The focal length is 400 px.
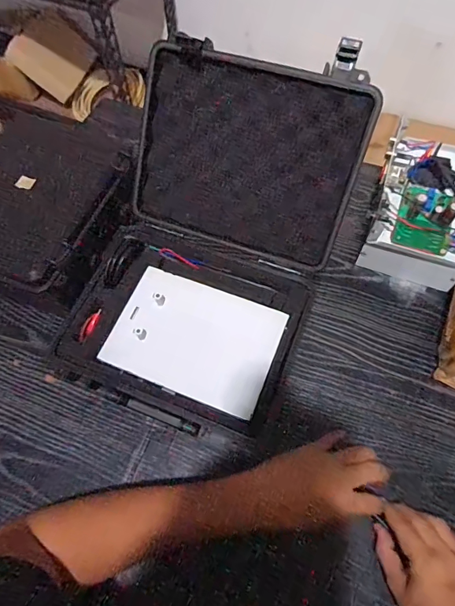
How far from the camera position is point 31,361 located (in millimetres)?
571

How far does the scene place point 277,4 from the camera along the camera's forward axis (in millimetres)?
1161

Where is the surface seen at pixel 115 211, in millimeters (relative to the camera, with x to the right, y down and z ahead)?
(-157, -128, 563)

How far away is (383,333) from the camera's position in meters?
0.596

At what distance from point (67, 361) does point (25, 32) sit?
47.47 inches

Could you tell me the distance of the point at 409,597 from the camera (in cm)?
39.7

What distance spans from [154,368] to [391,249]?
0.376 meters

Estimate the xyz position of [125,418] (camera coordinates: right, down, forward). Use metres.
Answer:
(-0.138, 0.155, 0.540)

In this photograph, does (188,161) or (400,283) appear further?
(400,283)

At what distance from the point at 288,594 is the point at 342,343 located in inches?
12.55

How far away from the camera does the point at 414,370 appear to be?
563 millimetres

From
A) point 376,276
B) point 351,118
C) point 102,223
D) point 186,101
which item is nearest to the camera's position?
point 351,118

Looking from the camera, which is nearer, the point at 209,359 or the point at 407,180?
the point at 209,359

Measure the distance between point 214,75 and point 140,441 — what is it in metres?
0.467

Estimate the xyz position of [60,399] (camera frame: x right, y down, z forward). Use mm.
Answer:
(-233, 135, 557)

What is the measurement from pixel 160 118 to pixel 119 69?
621 mm

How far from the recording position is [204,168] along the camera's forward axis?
0.531m

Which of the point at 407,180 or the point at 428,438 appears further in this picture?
the point at 407,180

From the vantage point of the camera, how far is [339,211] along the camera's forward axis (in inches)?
19.18

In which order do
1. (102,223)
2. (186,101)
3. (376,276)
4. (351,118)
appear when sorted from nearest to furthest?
(351,118), (186,101), (102,223), (376,276)

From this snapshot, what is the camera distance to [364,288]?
2.046 ft

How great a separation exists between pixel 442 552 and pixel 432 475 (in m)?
0.120

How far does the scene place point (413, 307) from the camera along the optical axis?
1.989 feet
